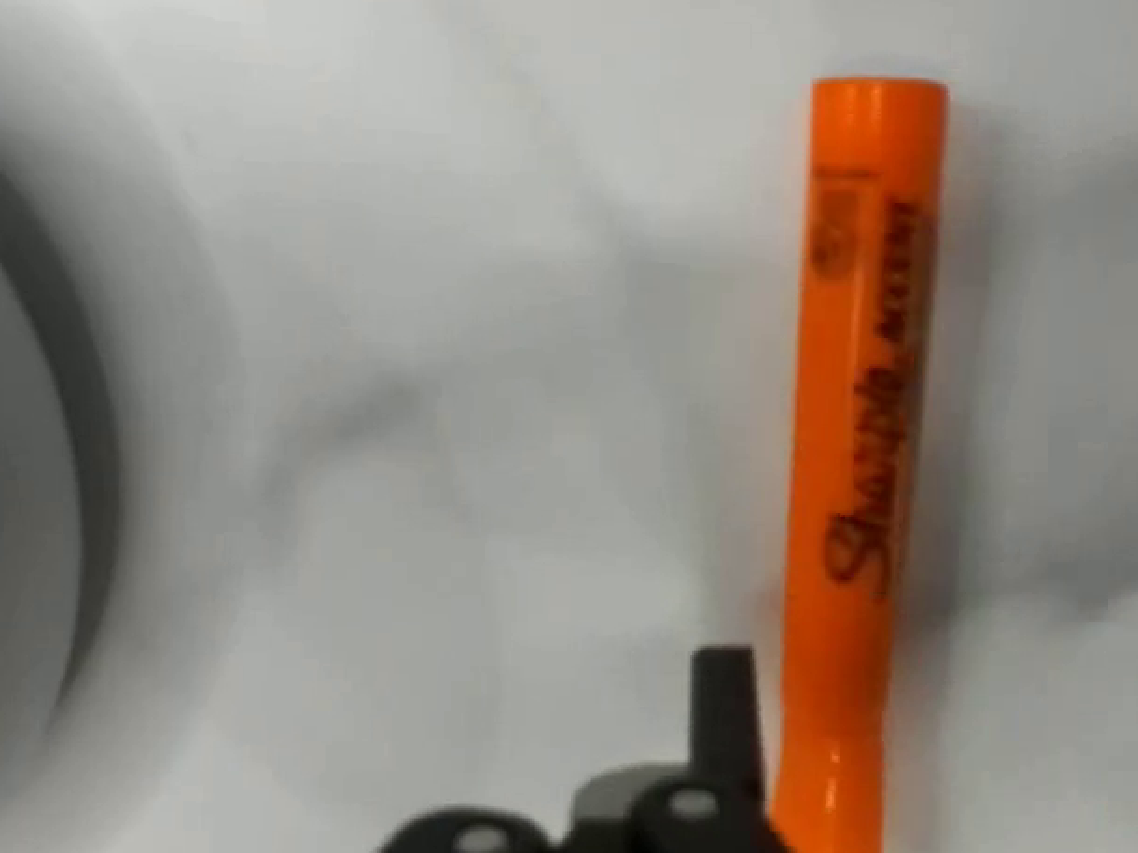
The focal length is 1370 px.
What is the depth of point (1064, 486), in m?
0.205
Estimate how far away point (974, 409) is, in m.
0.205
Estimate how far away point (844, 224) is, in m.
0.182
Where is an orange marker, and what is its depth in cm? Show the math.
Location: (862, 467)
Opposite edges: (790, 478), (911, 485)
Size in pixels = √((911 - 790)² + (485 - 478)²) = 121 px
True size ≈ 1.7 cm
Distance from the camera = focal length · true size / size in pixels = 1370 · 1.7 / 121 = 19.2 cm
